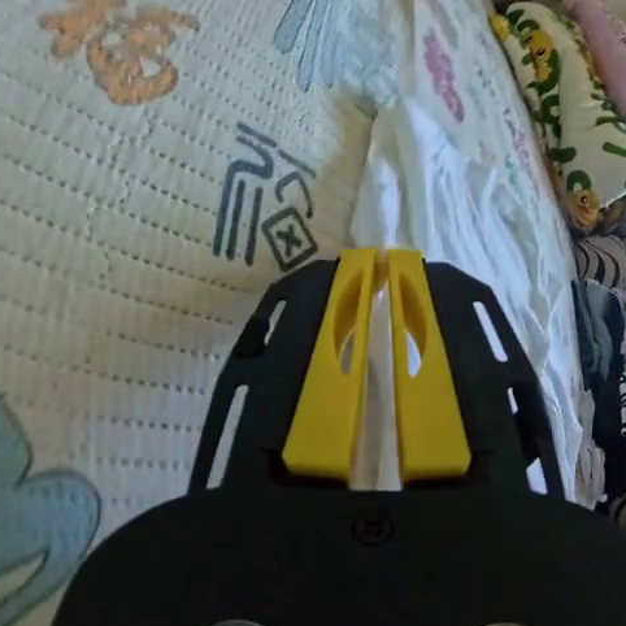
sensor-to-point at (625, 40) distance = 87.4 cm
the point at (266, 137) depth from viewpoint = 18.7 cm
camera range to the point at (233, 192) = 17.1 cm
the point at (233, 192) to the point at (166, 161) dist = 3.6 cm
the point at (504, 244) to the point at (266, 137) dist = 40.5 cm
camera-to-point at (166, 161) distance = 14.8 cm
